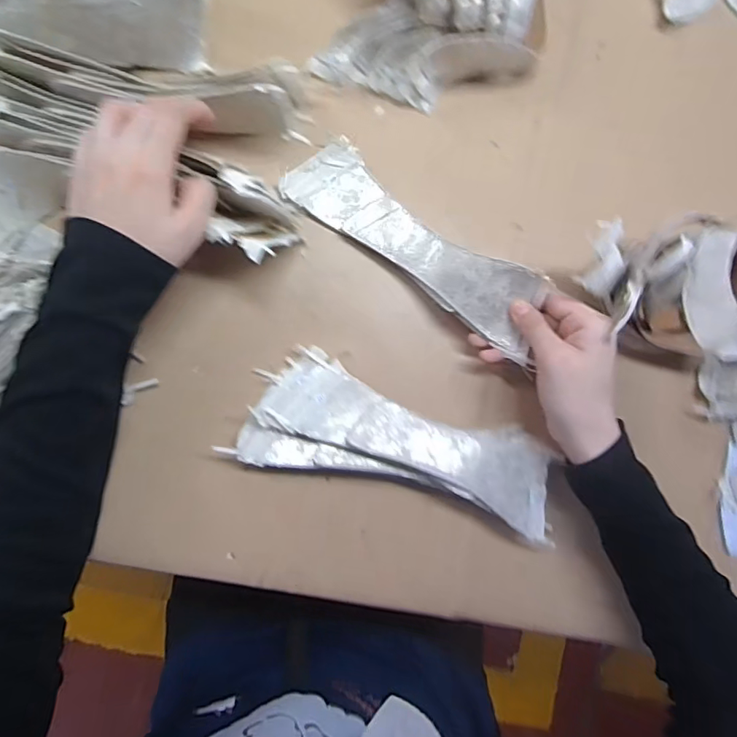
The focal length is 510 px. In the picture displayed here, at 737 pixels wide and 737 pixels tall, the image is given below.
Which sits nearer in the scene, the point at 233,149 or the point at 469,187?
the point at 233,149

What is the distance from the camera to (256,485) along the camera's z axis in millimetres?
390

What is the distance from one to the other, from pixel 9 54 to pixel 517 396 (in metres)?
0.428

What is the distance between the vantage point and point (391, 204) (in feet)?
1.318

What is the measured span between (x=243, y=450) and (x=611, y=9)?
495 millimetres

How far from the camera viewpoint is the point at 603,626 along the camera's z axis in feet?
1.333

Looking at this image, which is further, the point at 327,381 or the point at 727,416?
the point at 727,416

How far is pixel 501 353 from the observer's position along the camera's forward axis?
1.290 feet

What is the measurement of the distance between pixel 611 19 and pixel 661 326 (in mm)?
282

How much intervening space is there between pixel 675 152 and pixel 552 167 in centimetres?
11.9

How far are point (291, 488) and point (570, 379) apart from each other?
21.6 centimetres

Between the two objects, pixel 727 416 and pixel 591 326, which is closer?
pixel 591 326

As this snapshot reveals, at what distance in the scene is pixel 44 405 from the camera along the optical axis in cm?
31.0

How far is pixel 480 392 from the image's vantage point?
1.358 feet

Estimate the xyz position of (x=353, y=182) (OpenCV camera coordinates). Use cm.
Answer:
(-1.2, -14.7, 40.6)

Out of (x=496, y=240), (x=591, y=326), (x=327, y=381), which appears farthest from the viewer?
(x=496, y=240)

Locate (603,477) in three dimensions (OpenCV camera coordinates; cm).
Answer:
(17.5, 8.1, 38.3)

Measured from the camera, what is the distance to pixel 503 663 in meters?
1.139

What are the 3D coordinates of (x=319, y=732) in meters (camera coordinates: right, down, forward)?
(-0.033, 0.247, 0.350)

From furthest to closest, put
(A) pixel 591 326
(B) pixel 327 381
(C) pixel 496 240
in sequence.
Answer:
(C) pixel 496 240 > (B) pixel 327 381 > (A) pixel 591 326

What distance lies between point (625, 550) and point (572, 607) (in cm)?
7.0

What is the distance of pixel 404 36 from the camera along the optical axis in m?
0.392

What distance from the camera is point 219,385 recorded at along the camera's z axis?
1.297 ft
